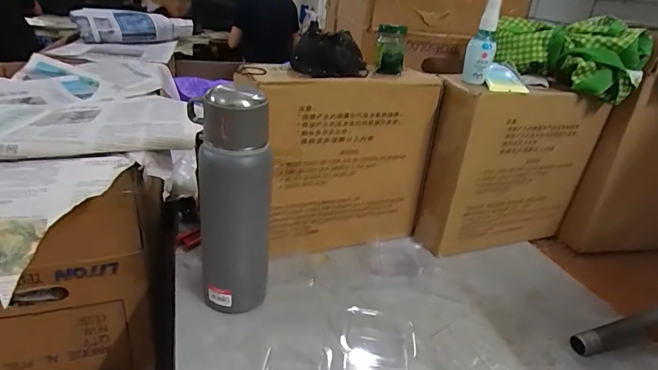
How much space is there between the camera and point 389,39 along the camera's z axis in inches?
23.11

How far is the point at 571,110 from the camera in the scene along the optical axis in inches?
25.22

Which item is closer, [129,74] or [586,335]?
[586,335]

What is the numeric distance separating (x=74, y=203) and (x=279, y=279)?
27.7 cm

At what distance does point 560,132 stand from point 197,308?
0.600m

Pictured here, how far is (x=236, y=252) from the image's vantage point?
0.493 metres

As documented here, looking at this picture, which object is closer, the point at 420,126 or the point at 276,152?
the point at 276,152

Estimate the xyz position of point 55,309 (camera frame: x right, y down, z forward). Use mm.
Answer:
(-421, 192, 630)

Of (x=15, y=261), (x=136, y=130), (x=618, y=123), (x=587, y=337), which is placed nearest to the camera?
(x=15, y=261)

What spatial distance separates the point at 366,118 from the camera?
0.586 metres

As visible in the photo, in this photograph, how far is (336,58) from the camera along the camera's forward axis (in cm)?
55.7

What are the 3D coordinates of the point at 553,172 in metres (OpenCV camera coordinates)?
(0.379, -0.022, 0.690)

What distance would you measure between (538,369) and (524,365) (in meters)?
0.016

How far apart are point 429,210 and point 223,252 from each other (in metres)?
0.355

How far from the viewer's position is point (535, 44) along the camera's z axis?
64.8 centimetres

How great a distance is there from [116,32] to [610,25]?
4.640 feet

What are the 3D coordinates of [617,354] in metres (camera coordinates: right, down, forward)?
(0.362, 0.214, 0.514)

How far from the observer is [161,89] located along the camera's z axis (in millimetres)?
893

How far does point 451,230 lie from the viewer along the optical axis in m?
0.666

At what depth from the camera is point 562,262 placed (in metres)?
0.739

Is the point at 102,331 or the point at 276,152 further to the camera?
the point at 102,331

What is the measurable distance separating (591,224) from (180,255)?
0.701 m

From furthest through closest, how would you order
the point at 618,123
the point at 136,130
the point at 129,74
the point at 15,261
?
the point at 129,74 > the point at 618,123 > the point at 136,130 > the point at 15,261
